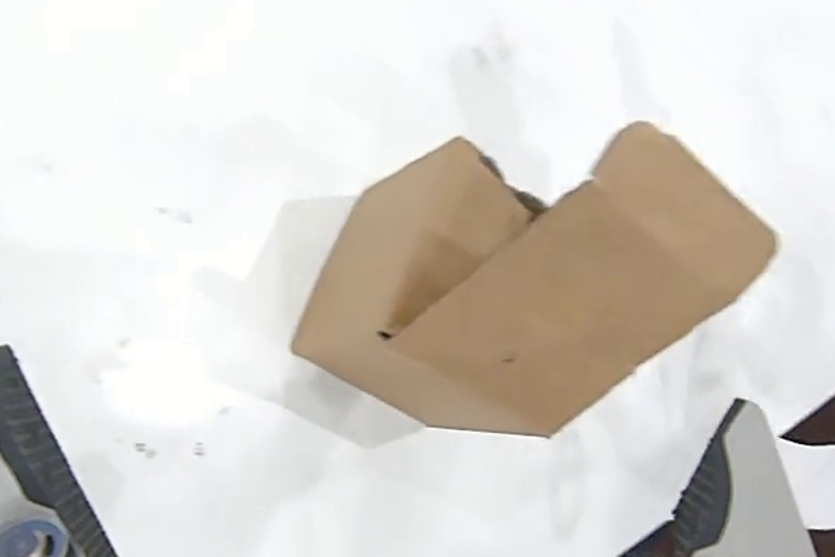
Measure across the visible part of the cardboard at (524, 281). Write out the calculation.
Real size: about 10.4 cm
Opposite edges: (430, 153), (606, 392)
Size in the image = sqrt((606 - 430)^2 + (392 - 153)^2) = 297 px
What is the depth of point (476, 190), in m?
0.227
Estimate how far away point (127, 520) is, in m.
0.249
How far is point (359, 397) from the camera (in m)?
0.299
